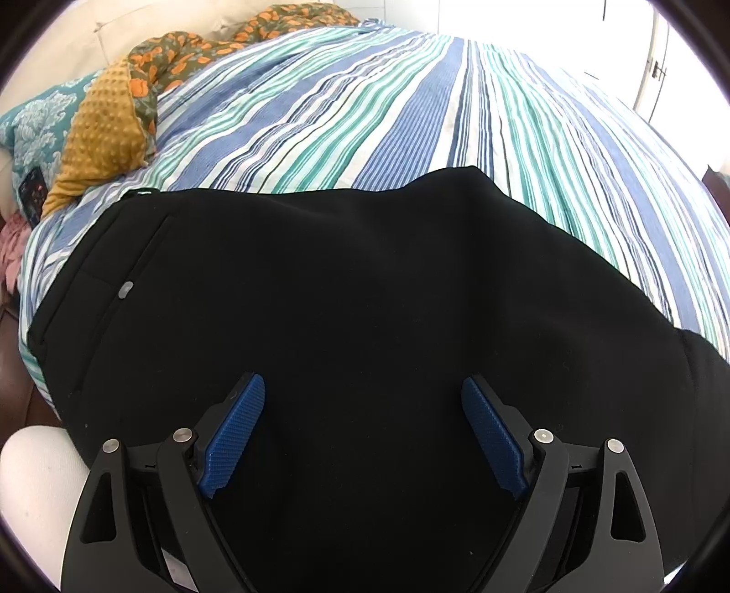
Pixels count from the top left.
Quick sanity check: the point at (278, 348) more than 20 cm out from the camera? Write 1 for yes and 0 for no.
0
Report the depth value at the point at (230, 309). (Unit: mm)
Roughly 120 mm.
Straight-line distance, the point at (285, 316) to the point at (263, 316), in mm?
Roughly 10 mm.
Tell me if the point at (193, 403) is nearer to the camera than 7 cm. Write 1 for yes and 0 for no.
0
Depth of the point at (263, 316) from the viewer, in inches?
Roughly 4.7 in.
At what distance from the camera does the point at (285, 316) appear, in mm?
Roughly 121 mm.
